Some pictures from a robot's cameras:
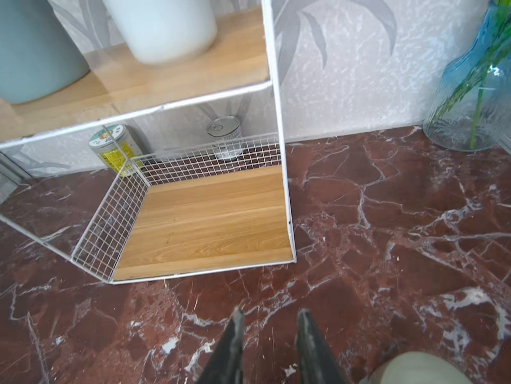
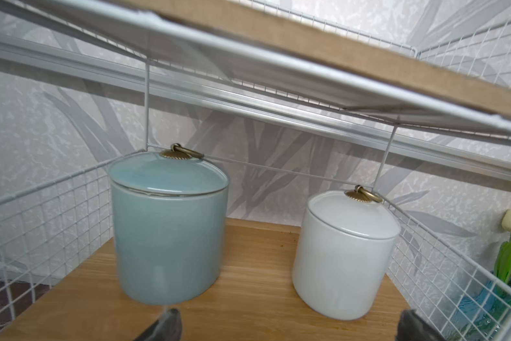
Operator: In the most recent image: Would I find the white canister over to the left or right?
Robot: right
